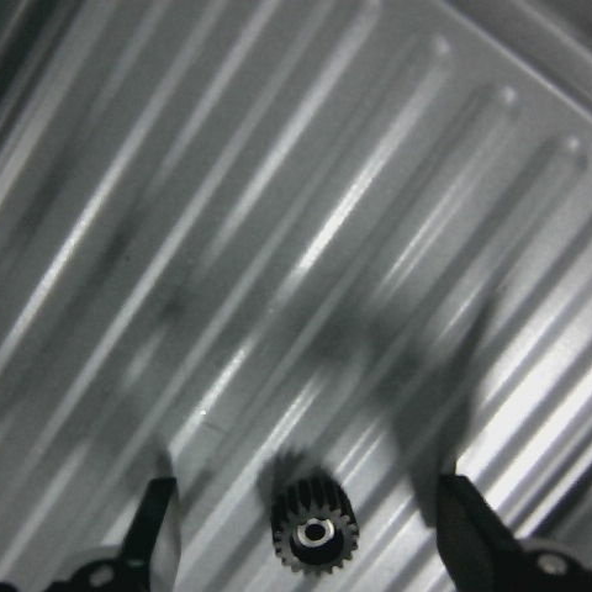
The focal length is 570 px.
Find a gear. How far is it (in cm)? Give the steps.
Position in the image: (315, 524)
Edge pixels: (271, 524), (357, 524)
Size in the image = 357 - 271 = 86 px
Real size: about 2.1 cm
Depth = focal length * real size / size in the image = 570 * 2.1 / 86 = 13.9 cm
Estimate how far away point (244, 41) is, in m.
0.130
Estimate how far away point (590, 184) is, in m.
0.135
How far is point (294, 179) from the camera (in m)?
0.136
